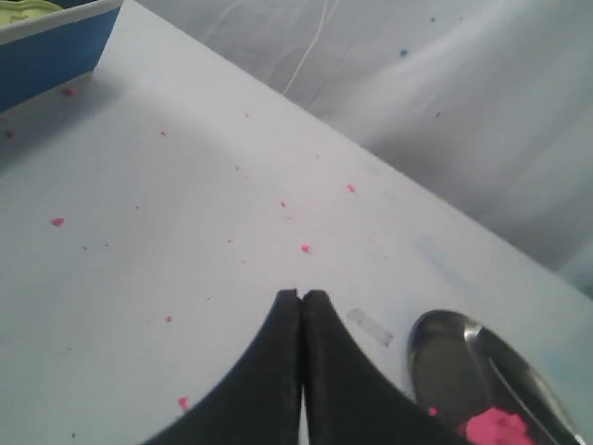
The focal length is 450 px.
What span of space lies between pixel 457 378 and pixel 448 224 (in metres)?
0.33

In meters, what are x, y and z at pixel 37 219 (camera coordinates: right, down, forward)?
(-0.164, 0.011, 0.294)

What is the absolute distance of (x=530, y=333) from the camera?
0.63 m

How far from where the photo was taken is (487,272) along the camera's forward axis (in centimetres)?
68.6

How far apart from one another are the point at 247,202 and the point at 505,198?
594 millimetres

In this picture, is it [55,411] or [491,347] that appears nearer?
[55,411]

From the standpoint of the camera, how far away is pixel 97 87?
1.421ft

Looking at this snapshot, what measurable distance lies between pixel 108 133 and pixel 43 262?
15.3 centimetres

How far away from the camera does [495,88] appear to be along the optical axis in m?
0.74

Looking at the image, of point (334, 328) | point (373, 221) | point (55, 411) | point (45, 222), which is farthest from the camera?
point (373, 221)

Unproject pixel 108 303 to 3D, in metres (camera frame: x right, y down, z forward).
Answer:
(-0.114, 0.062, 0.281)

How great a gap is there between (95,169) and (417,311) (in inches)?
13.64

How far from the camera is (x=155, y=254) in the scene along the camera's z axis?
0.33 metres

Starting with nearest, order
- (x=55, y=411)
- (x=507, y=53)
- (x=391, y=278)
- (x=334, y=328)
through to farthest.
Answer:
1. (x=334, y=328)
2. (x=55, y=411)
3. (x=391, y=278)
4. (x=507, y=53)

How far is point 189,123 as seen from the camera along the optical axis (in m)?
0.48

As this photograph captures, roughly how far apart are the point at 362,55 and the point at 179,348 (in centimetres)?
57.8

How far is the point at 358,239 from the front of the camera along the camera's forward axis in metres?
0.52

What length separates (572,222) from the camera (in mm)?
870

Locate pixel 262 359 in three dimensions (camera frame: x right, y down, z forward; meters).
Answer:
(-0.006, 0.028, 0.083)

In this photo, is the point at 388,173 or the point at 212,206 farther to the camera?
the point at 388,173

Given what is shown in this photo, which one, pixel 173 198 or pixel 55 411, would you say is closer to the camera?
pixel 55 411

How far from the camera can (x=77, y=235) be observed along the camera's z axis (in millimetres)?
303

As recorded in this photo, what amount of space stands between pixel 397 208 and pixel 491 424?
324 millimetres
